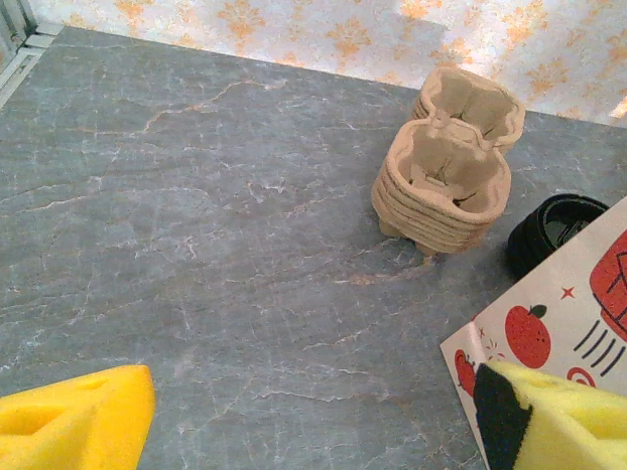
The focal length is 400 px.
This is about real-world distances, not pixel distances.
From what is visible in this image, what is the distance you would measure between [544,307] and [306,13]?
44.7 cm

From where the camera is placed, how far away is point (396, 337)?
13.32 inches

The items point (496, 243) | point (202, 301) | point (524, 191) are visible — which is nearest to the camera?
point (202, 301)

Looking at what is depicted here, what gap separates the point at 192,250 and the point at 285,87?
263mm

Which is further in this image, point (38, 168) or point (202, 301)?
point (38, 168)

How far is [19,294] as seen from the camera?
30.2 centimetres

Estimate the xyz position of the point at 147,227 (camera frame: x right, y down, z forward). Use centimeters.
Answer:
(-15.0, -0.6, 35.4)

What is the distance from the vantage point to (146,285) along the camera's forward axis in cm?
32.5

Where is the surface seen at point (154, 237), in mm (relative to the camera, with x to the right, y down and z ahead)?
(-142, 2, 350)

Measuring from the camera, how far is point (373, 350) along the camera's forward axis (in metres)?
0.328

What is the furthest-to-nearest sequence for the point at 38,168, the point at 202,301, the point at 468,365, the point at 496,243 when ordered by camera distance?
the point at 496,243, the point at 38,168, the point at 202,301, the point at 468,365

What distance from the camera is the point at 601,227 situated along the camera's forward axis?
0.188 meters

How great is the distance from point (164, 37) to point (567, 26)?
519mm

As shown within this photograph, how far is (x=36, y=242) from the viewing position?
32.8 centimetres

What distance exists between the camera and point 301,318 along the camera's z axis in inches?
13.11

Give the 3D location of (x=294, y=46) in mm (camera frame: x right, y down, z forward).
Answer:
(-25, -256, 536)

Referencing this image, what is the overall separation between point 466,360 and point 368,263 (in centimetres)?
11.9

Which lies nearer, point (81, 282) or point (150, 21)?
point (81, 282)

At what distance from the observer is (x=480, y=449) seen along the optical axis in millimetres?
299

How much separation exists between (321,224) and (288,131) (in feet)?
0.437

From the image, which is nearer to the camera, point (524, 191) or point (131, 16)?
point (524, 191)

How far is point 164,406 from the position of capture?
0.277 meters

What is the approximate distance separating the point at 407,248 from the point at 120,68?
1.292 feet
